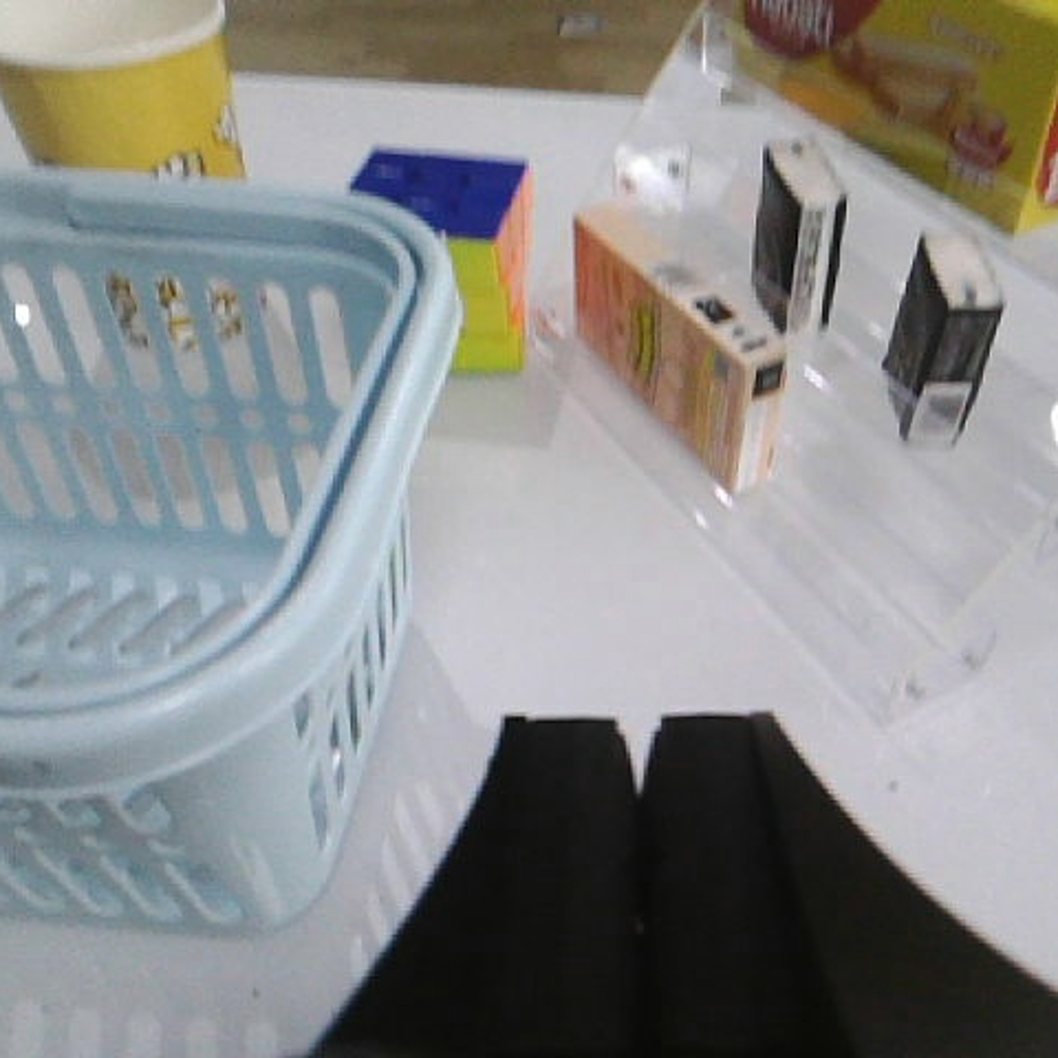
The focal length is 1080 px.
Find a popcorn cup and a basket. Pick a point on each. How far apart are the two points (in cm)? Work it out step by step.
Popcorn cup: at (104, 82), depth ≈ 47.9 cm
Basket: at (181, 380), depth ≈ 42.2 cm
Offset in the image plane ≈ 14.7 cm
Depth offset = 47.9 - 42.2 = 5.7 cm
Distance = √(offset in the image plane² + depth offset²) = √(14.7² + 5.7²) = 15.8 cm
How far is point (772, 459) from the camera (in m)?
0.533
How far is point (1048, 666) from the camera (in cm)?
47.2
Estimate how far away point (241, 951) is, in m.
0.375
